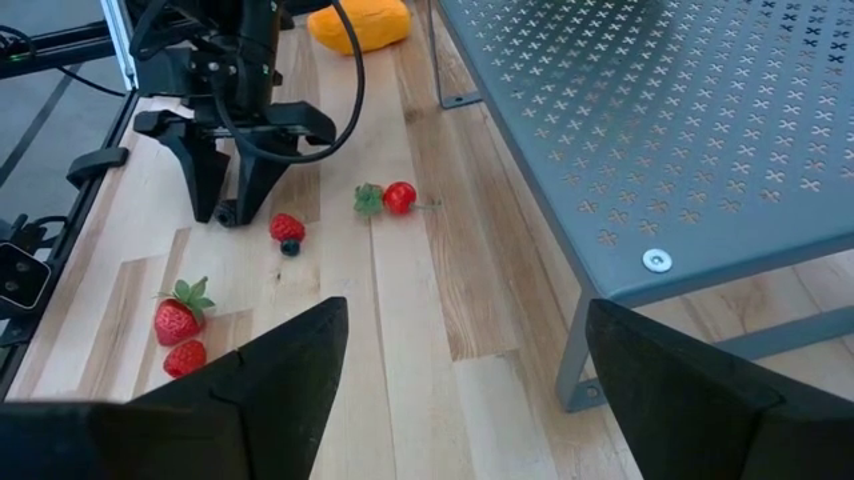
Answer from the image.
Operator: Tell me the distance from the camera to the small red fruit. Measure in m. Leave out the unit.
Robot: 0.35
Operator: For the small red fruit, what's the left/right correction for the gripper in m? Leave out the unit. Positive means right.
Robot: -0.04
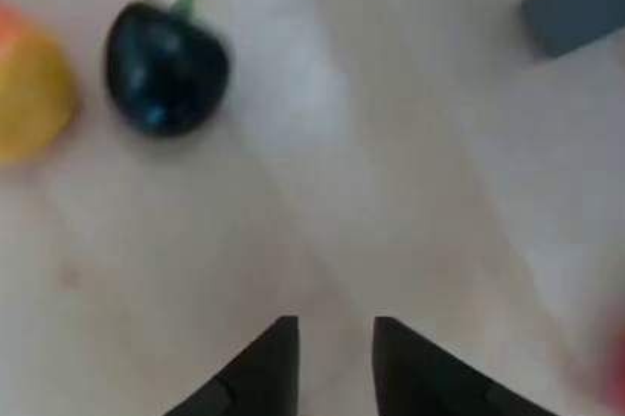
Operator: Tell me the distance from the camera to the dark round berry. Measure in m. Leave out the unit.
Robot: 0.09
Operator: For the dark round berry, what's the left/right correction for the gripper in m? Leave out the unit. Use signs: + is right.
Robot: -0.03
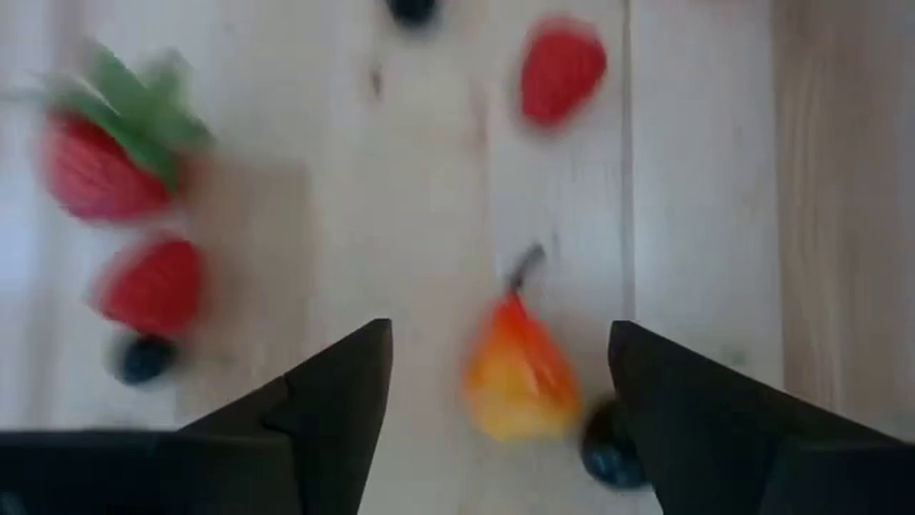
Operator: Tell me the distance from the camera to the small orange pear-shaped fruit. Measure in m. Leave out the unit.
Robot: 0.11
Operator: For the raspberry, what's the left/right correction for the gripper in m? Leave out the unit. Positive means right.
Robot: 0.02
